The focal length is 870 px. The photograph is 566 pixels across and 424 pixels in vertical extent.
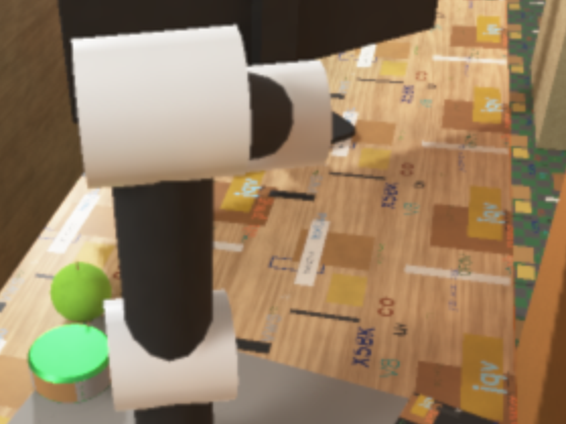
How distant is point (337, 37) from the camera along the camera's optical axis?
1277mm

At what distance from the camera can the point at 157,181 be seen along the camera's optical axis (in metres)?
0.495

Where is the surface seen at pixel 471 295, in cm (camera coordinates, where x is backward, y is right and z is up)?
(-97.6, 20.1, -9.1)

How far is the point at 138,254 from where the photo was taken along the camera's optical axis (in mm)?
538

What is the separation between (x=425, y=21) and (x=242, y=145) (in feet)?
3.063

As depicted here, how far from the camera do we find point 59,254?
1.016 m

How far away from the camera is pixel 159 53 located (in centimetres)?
46.9

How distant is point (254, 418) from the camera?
2.634 ft

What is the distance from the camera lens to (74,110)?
1.094 m

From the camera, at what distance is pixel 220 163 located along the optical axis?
485mm

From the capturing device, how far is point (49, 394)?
0.799 meters

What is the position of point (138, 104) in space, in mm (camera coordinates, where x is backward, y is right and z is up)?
(-459, -76, 57)

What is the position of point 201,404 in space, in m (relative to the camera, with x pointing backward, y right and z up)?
(-0.648, -0.060, -0.145)
